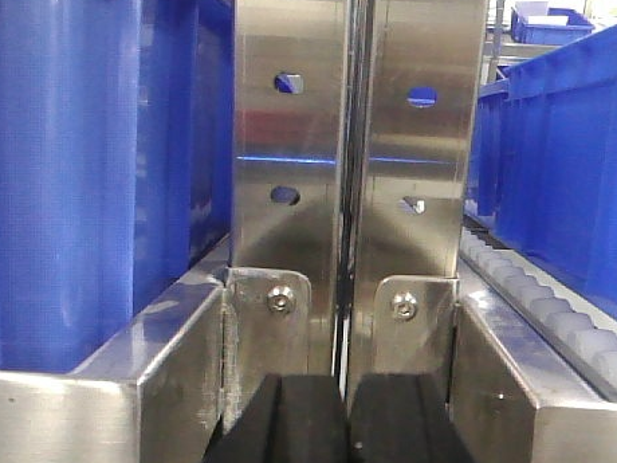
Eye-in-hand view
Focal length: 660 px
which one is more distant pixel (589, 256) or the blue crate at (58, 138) pixel (589, 256)
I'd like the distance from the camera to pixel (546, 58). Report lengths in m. 0.502 m
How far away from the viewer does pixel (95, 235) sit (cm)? 25.9 cm
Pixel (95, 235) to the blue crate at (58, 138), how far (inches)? 1.9 in
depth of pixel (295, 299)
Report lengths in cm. 29.5 cm
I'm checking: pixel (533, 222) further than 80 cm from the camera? no
